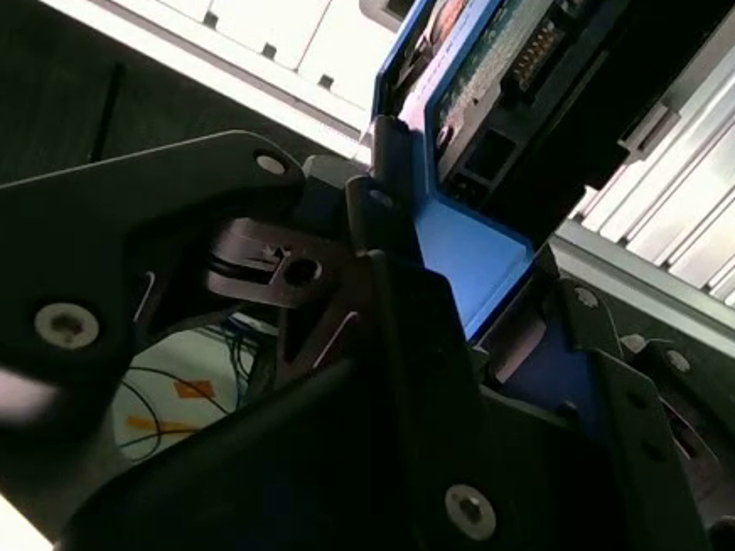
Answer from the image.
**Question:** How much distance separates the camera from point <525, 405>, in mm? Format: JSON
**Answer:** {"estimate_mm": 96}

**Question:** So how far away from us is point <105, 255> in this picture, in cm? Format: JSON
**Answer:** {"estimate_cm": 8.1}

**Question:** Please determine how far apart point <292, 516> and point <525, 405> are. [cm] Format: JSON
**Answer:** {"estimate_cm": 4.2}

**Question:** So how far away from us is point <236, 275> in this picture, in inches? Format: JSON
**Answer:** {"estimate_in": 4.3}

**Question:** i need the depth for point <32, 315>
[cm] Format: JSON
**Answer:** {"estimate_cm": 7.0}

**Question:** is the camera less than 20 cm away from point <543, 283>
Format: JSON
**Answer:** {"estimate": true}

